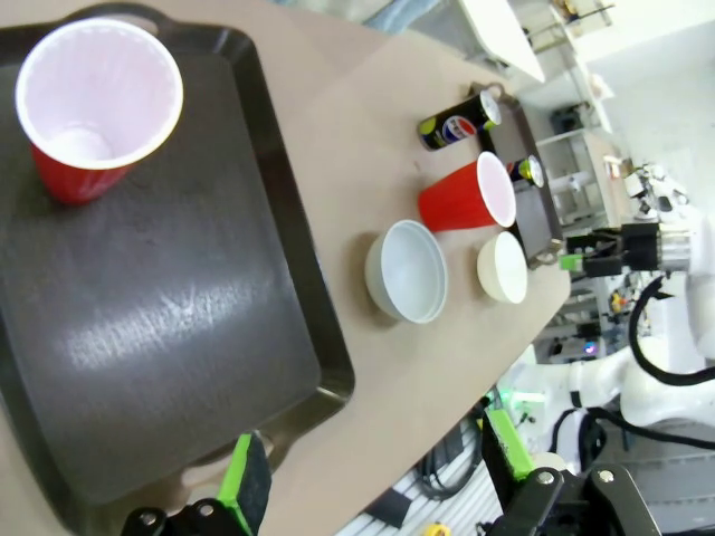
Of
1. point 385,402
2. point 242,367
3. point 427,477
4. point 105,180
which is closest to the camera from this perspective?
point 105,180

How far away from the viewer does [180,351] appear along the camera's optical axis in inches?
11.77

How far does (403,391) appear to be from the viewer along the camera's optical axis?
0.47 meters

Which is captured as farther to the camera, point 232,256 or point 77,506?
point 232,256

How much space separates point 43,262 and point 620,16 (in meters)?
3.77

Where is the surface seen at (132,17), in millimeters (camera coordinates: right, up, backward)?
(-205, 245, -288)

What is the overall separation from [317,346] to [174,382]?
0.15 metres

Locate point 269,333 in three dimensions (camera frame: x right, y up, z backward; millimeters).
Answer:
(-72, -52, -362)

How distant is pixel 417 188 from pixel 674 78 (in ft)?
11.44

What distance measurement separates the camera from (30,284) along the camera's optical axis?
8.66 inches

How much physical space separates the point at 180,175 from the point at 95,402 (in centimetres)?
19.8

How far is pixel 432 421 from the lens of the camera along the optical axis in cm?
49.0

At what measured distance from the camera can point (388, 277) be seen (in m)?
0.46

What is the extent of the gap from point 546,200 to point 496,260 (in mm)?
356

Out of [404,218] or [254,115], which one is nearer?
[254,115]

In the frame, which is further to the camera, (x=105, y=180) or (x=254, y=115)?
(x=254, y=115)

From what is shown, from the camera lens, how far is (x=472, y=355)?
570mm

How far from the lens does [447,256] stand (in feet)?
1.86

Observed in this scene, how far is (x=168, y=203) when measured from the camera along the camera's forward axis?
0.31 metres

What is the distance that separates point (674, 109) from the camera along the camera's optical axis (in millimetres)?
2428

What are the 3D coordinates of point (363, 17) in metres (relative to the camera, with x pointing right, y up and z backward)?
(0.023, 0.401, -0.538)

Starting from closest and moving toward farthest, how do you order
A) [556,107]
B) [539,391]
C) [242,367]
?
[242,367] < [539,391] < [556,107]

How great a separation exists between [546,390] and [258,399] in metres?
0.81
